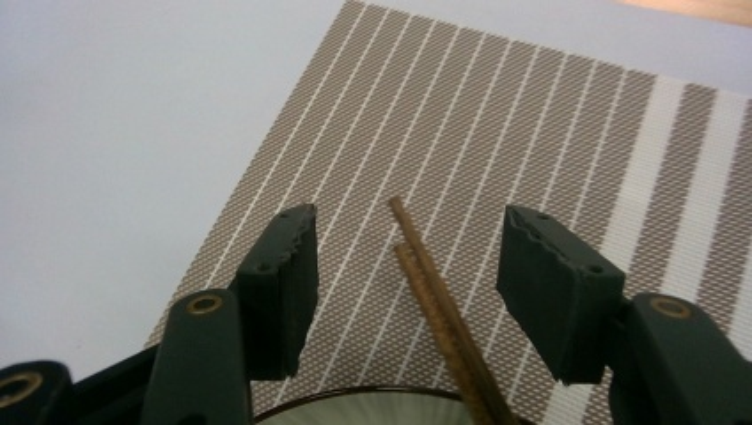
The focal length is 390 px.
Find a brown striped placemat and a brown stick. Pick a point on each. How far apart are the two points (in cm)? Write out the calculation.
Brown striped placemat: at (453, 117), depth ≈ 17.2 cm
Brown stick: at (463, 356), depth ≈ 13.2 cm
Difference in the image plane ≈ 9.2 cm
Depth difference = 17.2 - 13.2 = 4.0 cm
Distance = sqrt(difference in the image plane^2 + depth difference^2) = sqrt(9.2^2 + 4.0^2) = 10.0 cm
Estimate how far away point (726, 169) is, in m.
0.148
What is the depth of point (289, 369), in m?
0.074
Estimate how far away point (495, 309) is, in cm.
14.4
